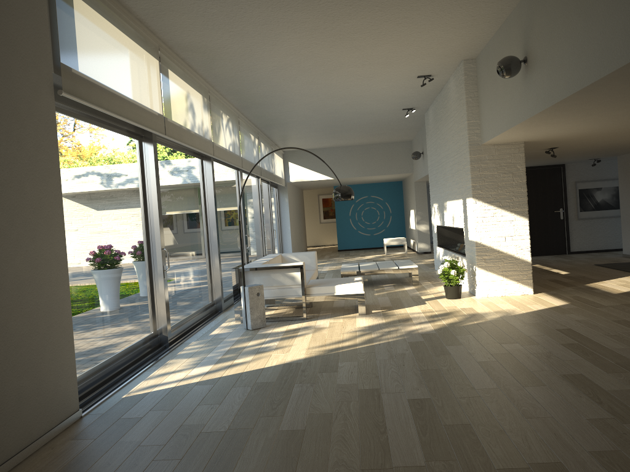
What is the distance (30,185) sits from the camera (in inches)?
123

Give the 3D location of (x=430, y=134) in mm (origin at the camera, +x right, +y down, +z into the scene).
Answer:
(2132, -1731, 10029)

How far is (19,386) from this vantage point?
290 cm

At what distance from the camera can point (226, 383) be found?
402 cm

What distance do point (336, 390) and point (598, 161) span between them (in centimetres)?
941

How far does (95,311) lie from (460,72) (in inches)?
210

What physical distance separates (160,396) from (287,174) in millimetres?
11383

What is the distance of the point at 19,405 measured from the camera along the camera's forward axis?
2893 mm

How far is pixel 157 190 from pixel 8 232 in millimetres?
2553

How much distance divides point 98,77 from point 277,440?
2.88 meters

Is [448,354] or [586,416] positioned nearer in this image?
[586,416]

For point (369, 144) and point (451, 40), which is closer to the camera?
point (451, 40)

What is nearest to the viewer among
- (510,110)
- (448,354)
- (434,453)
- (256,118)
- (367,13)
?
(434,453)

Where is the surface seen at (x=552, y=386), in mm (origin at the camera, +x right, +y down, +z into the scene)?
(1500, 997, 3440)

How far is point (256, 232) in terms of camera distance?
1048 centimetres

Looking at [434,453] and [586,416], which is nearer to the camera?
[434,453]

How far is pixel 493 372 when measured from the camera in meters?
3.82

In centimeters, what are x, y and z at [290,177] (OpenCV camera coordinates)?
(-68, -141, 1489)

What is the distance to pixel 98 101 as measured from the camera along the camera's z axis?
4.01 meters

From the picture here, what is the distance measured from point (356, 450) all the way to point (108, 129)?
11.2ft

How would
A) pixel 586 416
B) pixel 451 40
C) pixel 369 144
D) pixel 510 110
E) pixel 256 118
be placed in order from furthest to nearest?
pixel 369 144 → pixel 256 118 → pixel 451 40 → pixel 510 110 → pixel 586 416

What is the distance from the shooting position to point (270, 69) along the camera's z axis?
6.78m

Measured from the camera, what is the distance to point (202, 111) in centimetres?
689
